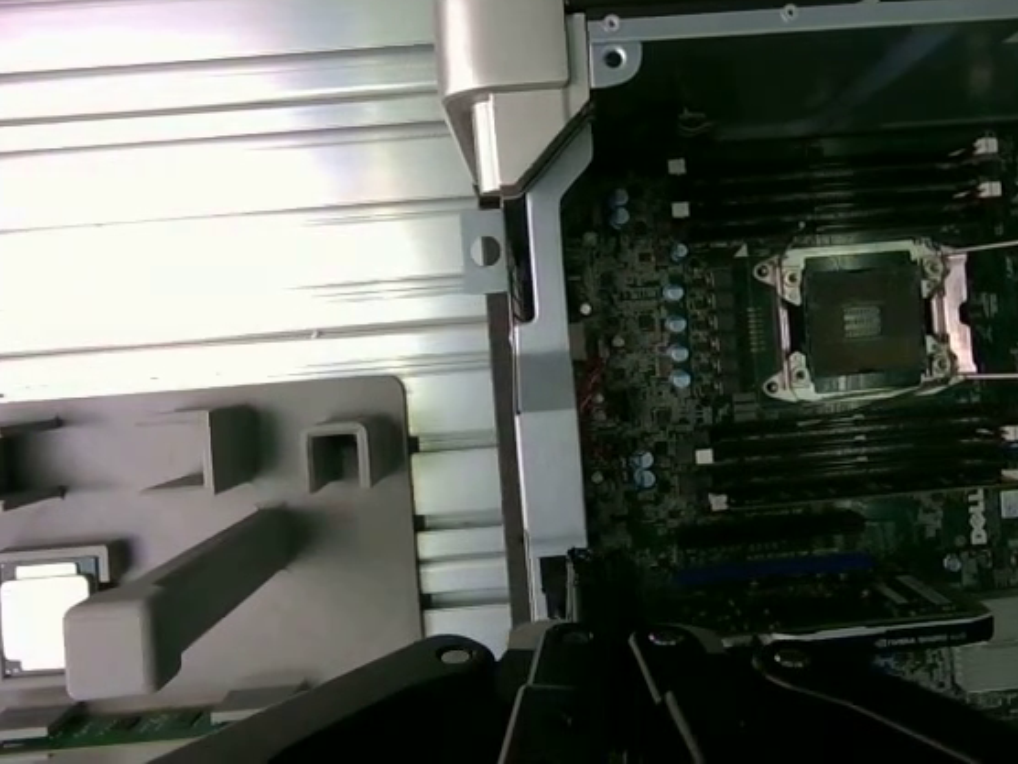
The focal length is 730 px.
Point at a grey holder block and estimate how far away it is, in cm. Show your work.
Location: (227, 462)
Endpoints: (201, 411), (201, 488)
Apparent size = 488 - 411 = 77 px
Physical size ≈ 3.4 cm
Distance from the camera = focal length × physical size / apparent size = 730 × 3.4 / 77 = 32.2 cm
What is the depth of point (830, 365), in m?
0.35
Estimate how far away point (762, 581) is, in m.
0.33
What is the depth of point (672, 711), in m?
0.09
